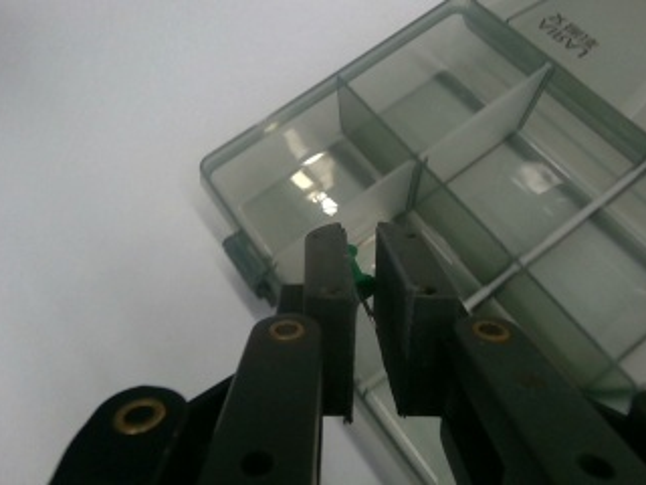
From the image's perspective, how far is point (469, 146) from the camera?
0.175 meters

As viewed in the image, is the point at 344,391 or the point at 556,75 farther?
the point at 556,75

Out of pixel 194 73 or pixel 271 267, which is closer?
pixel 271 267

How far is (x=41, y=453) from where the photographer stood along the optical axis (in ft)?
0.554

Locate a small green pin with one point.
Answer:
(356,269)

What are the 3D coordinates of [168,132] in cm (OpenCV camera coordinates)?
(-7.7, -5.5, 21.6)

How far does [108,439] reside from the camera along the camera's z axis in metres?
0.053

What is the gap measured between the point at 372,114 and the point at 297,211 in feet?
0.180

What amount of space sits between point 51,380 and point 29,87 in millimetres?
159

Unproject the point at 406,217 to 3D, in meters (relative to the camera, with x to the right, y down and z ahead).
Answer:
(0.035, -0.011, 0.187)

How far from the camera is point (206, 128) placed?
215 millimetres

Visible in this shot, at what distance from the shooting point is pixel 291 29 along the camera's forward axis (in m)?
0.231

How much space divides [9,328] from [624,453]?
220mm

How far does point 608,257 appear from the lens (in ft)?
0.573

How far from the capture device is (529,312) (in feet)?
0.499

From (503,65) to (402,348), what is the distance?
184 mm

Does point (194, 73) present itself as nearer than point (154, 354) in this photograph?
No

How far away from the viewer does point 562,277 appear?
0.173m
